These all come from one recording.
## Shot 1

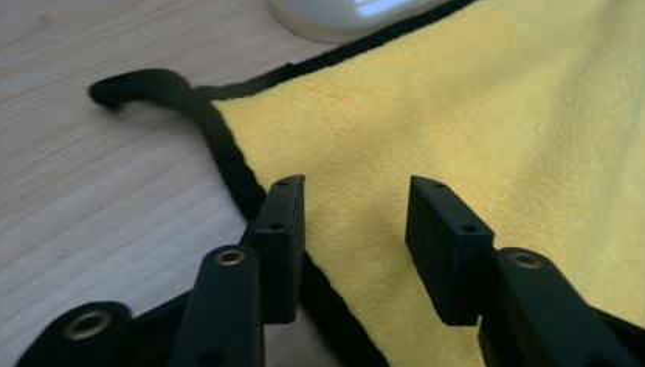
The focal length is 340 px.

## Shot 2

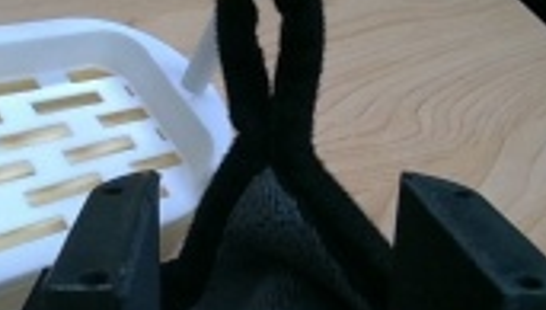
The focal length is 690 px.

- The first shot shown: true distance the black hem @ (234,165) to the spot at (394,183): 2.3 inches
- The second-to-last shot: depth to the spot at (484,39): 6.7 inches
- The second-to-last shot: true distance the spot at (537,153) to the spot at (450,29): 3.1 inches
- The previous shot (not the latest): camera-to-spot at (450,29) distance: 6.7 inches
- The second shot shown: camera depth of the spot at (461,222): 3.5 inches
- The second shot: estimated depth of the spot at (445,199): 3.7 inches
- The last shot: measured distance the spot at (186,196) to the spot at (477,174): 5.8 inches
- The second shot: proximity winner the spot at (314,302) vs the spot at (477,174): the spot at (314,302)
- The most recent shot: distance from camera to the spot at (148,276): 3.5 inches
